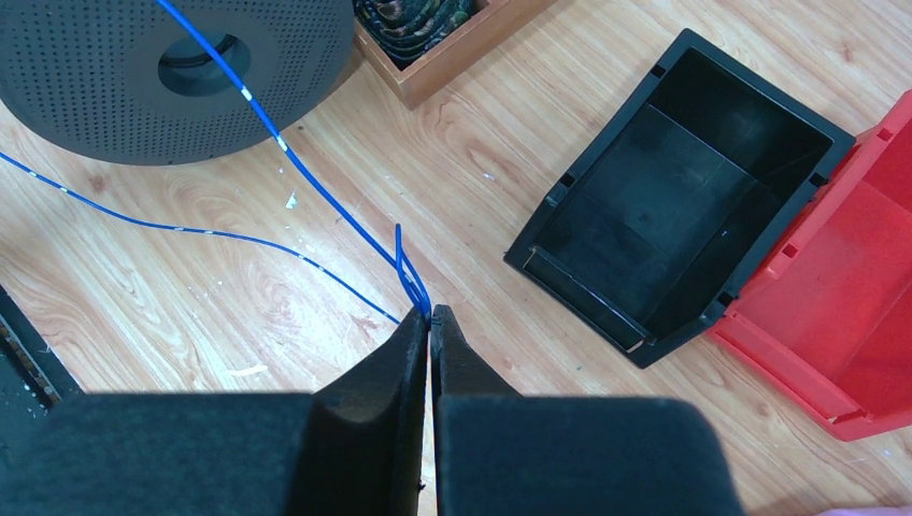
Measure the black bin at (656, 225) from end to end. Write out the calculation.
True size ≈ 18.2 cm
Edge pixels: (584, 319), (768, 82)
Apparent size = √((768 − 584)² + (319 − 82)²) = 300 px
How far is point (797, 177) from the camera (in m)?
0.28
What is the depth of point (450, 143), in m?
0.37
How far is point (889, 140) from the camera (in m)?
0.27
